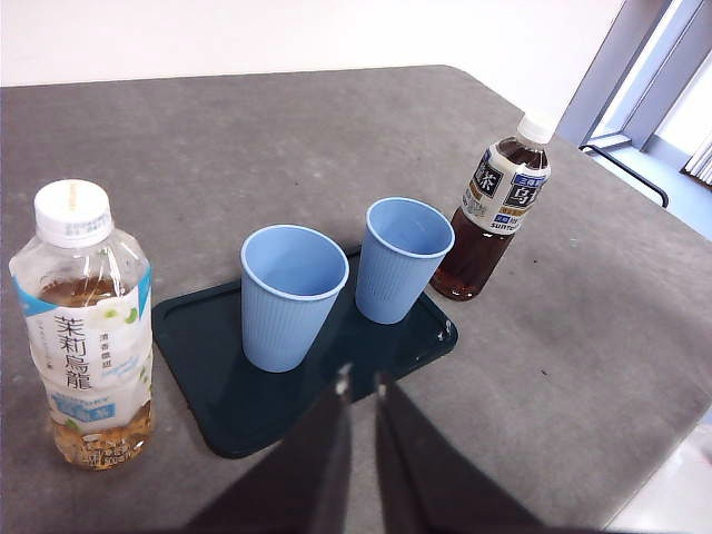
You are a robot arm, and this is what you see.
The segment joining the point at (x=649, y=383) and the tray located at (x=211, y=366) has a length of forty-six centimetres.
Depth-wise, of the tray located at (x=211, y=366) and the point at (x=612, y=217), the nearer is the tray located at (x=211, y=366).
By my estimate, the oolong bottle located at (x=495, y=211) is forty-seven centimetres from the camera.
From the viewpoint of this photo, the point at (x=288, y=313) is thirty-seven centimetres away.
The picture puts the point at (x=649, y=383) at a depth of fifty-six centimetres.
